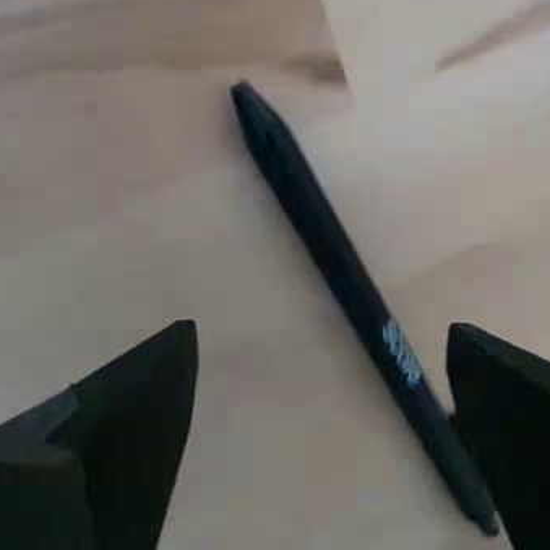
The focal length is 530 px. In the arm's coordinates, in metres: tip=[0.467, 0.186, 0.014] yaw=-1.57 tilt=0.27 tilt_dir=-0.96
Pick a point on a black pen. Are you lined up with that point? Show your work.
Black pen: pixel (360, 307)
Spot straight below the gripper: (305, 320)
Gap right in the picture ~ 0.014 m
Gap up in the picture ~ 0.002 m
Picture right, in the arm's axes = (cos(yaw), sin(yaw)) = (cos(-1.57), sin(-1.57)) = (0.001, -1.000)
Picture up, in the arm's axes = (-sin(yaw), cos(yaw)) = (1.000, 0.001)
Move = gap right * picture right + gap up * picture up = 0.014 * (0.001, -1.000) + 0.002 * (1.000, 0.001) = (0.002, -0.014) m
New position = tip + move = (0.467, 0.186) + (0.002, -0.014) = (0.469, 0.172) m
Length of the move = sqrt(0.002**2 + (-0.014)**2) = 0.014 m
Lined up (within 0.02 m)? 0.014 < 0.02, so yes
